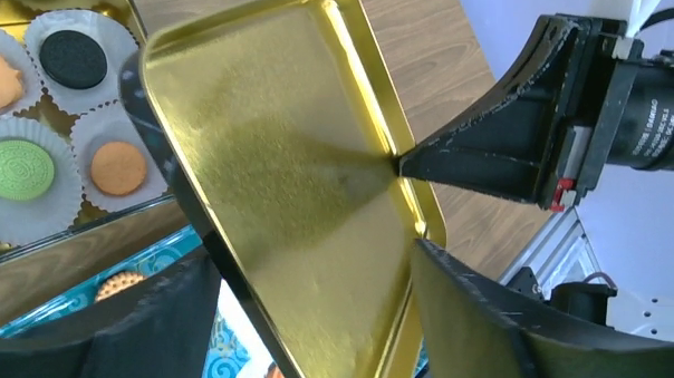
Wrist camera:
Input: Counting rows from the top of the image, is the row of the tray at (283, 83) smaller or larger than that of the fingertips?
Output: The row number is smaller for the tray at (283, 83).
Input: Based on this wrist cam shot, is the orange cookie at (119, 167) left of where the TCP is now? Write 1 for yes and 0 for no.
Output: 1
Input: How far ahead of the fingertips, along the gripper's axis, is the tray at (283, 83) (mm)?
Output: 83mm ahead.
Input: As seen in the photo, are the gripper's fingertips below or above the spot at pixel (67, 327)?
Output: In the photo, the gripper's fingertips are above the spot at pixel (67, 327).
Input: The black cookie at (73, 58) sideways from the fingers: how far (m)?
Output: Estimate: 0.190m left.
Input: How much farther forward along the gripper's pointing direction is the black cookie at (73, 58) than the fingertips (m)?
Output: I'd say 0.217m.
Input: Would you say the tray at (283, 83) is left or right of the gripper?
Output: The tray at (283, 83)? left.
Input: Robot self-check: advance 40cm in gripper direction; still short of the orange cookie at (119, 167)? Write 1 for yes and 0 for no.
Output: 0
